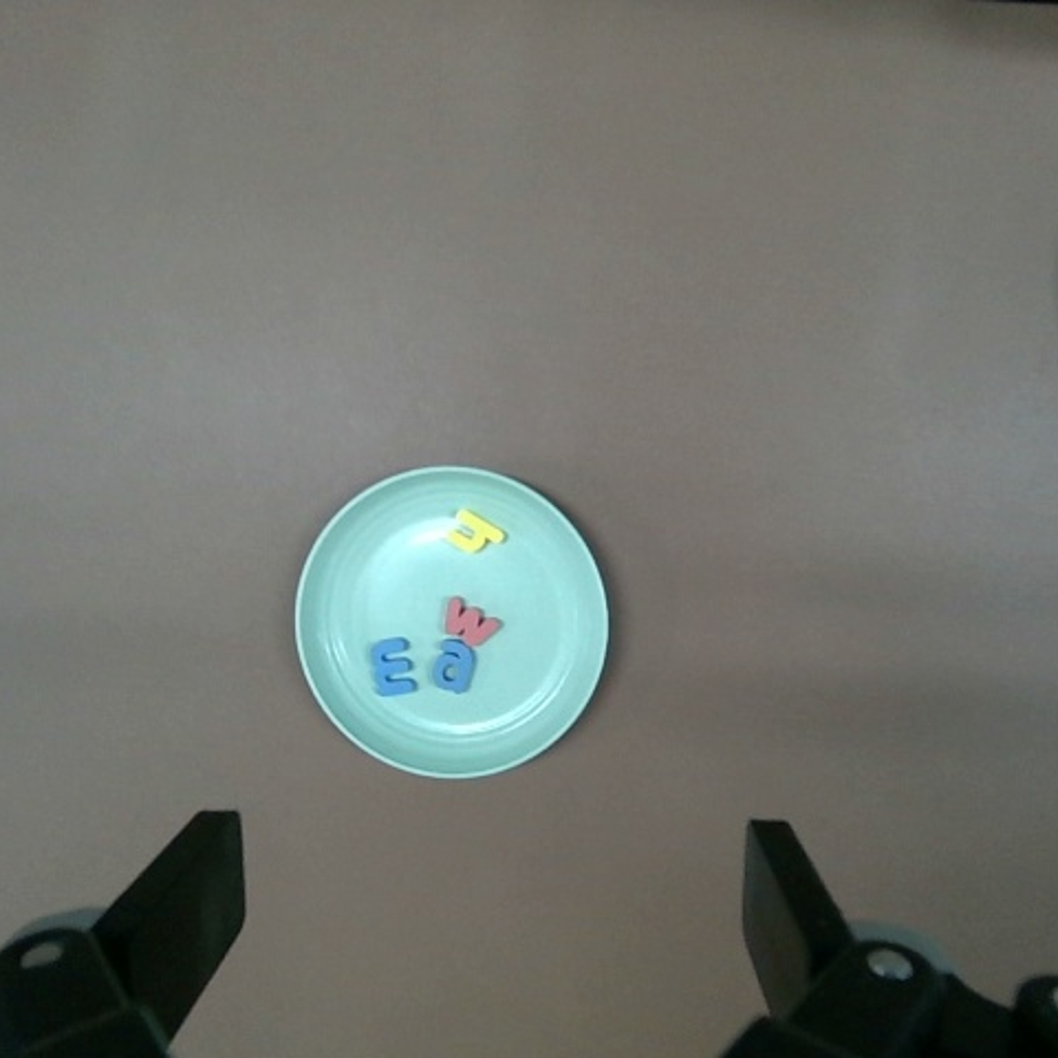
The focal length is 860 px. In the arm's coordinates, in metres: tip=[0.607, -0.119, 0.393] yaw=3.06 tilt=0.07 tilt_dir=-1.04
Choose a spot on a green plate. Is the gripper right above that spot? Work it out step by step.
Green plate: pixel (477, 695)
Going straight down, the gripper lands at: (559, 615)
Gap right in the picture ≈ -0.056 m
Gap up in the picture ≈ -0.053 m
Picture right, in the arm's axes = (cos(yaw), sin(yaw)) = (cos(3.06), sin(3.06)) = (-0.997, 0.082)
Picture up, in the arm's axes = (-sin(yaw), cos(yaw)) = (-0.082, -0.997)
Move = gap right × picture right + gap up × picture up = -0.056 × (-0.997, 0.082) + (-0.053) × (-0.082, -0.997) = (0.060, 0.048) m
New position = tip + move = (0.607, -0.119) + (0.060, 0.048) = (0.667, -0.071) m
Length of the move = √(0.060² + 0.048²) = 0.077 m
Lined up (within 0.02 m)? 0.077 ≥ 0.02, so no
